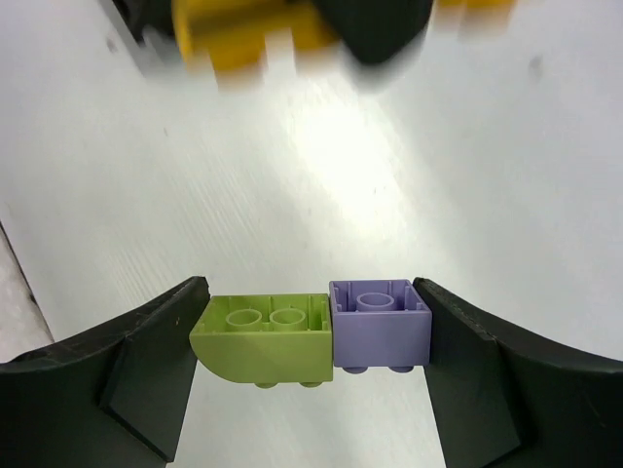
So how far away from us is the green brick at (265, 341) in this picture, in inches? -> 4.9 inches
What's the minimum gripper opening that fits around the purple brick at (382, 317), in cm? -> 3.1 centimeters
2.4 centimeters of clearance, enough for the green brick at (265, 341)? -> No
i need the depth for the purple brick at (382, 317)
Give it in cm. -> 12.1 centimeters
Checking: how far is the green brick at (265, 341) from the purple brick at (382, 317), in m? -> 0.039 meters
